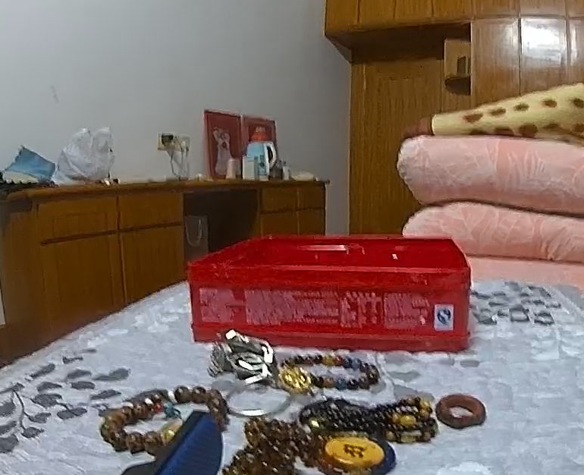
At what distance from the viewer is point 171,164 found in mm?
2632

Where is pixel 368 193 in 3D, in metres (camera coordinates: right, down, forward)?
(0.711, -0.414, 4.369)

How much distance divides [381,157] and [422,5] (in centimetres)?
146.2

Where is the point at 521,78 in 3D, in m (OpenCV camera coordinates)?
(1.655, -1.255, 3.086)

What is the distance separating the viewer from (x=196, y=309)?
1.341 ft

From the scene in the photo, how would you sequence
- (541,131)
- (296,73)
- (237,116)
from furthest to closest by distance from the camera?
(296,73) > (237,116) > (541,131)

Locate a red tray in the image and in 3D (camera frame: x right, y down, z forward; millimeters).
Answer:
[328,294], at (29, 46, 372)

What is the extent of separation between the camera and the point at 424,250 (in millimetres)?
564

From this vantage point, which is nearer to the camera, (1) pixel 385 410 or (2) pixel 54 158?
(1) pixel 385 410

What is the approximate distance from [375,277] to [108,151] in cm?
183.3

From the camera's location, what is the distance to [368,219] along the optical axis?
437.5cm

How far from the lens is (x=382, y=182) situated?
4.268m

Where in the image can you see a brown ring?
[462,408]

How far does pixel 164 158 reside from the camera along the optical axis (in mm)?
2589

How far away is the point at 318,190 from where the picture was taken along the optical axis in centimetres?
316.5

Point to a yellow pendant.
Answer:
(355, 454)

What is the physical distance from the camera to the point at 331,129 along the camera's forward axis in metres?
4.173

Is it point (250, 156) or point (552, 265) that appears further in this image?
point (250, 156)

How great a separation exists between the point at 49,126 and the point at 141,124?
0.589m

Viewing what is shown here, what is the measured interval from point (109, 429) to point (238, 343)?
4.73 inches
